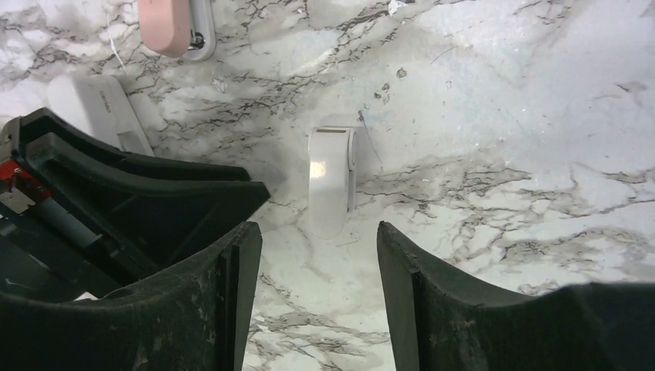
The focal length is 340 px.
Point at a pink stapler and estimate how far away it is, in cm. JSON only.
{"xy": [176, 21], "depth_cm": 18.3}
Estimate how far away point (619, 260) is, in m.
0.210
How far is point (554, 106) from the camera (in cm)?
19.1
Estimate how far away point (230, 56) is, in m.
0.220
